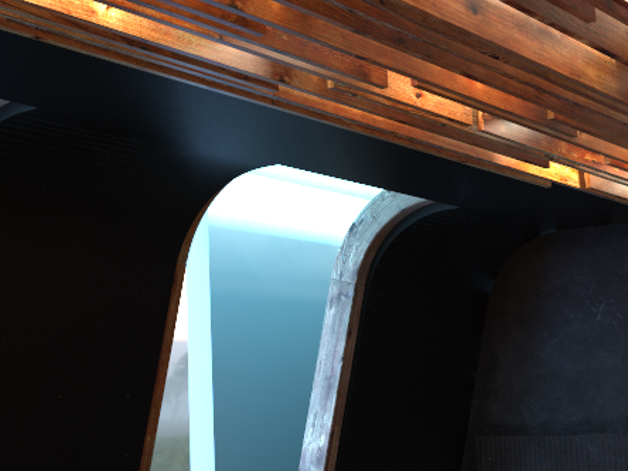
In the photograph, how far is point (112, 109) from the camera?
15.3 feet

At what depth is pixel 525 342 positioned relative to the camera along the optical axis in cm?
869

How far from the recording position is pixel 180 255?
6205 millimetres

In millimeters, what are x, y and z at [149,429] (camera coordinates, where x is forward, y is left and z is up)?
(6214, 819, -953)

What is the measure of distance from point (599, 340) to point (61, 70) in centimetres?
521

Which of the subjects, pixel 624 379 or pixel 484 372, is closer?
pixel 624 379

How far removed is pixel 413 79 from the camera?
409cm

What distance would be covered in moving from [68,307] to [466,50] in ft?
8.38

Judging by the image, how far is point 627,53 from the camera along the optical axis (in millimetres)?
3878

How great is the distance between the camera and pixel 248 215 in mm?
8706

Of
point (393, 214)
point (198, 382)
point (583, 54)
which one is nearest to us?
point (583, 54)

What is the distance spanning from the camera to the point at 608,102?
14.7 feet

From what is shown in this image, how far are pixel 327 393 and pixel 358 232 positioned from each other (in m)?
0.97

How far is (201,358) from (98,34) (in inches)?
200

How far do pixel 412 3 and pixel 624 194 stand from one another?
3451mm

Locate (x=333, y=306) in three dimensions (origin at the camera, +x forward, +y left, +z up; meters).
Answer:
(7.60, -0.11, -0.42)

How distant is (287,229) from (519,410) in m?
2.00

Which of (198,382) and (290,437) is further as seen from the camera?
(290,437)

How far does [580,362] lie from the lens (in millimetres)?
8463

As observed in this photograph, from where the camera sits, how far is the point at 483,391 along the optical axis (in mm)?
8836

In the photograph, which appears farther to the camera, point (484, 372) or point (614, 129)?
point (484, 372)

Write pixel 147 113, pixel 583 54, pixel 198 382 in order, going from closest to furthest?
1. pixel 583 54
2. pixel 147 113
3. pixel 198 382

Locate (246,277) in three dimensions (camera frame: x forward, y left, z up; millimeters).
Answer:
(8608, 467, -287)
